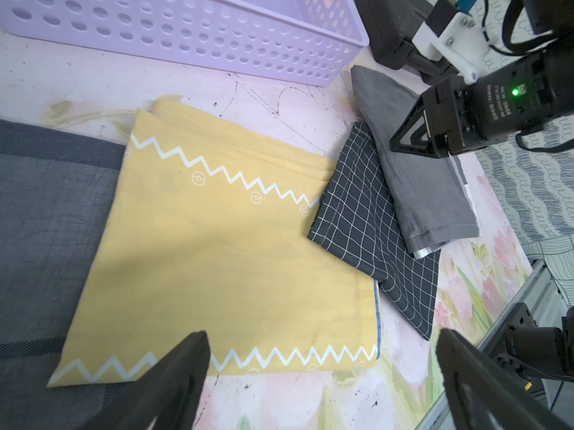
the grey plaid cloth at pixel 354,228 observed depth (cm): 27
the lilac basket at pixel 280,37 lateral offset from jaws (cm; use signs: + is right): -5
forward distance from the jaw tips along the approach axis to the yellow cloth at pixel 208,257 (cm): 9
the grey plaid cloth at pixel 354,228 lateral offset relative to the gripper (cm; use signs: + is right): 3
the lilac basket at pixel 280,37 forward offset from the gripper tips along the approach axis (cm): 24
